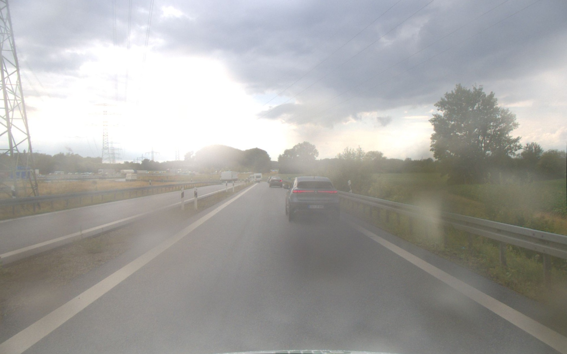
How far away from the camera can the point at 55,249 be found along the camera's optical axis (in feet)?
33.6

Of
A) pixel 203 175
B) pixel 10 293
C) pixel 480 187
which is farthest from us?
pixel 203 175

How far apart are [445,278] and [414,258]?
1.75 m

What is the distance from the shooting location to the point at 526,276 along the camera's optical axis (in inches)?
296

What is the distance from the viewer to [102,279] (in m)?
6.95

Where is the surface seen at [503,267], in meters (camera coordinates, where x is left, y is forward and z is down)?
(-3.54, 7.82, 1.46)

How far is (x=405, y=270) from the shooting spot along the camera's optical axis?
25.9 feet

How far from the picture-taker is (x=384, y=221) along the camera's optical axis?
53.4 feet

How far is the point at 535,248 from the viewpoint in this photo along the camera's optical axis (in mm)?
7109

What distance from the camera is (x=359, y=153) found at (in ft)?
128

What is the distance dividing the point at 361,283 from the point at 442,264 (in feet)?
7.35

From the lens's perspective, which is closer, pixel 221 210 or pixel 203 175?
pixel 221 210

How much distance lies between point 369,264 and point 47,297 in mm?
5079

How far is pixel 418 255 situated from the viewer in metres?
9.37

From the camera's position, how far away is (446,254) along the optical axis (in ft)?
31.9

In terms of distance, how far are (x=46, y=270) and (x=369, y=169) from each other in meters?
33.1

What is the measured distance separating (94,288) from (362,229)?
29.3 feet

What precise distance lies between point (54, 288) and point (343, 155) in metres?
33.6

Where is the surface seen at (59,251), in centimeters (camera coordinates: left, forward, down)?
(499, 1041, 161)

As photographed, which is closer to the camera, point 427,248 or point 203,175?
point 427,248

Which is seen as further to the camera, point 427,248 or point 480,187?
point 480,187

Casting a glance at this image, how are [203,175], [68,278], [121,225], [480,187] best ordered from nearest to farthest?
[68,278] < [480,187] < [121,225] < [203,175]

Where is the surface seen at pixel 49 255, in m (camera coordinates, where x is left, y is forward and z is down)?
(4.92, 9.81, 1.61)
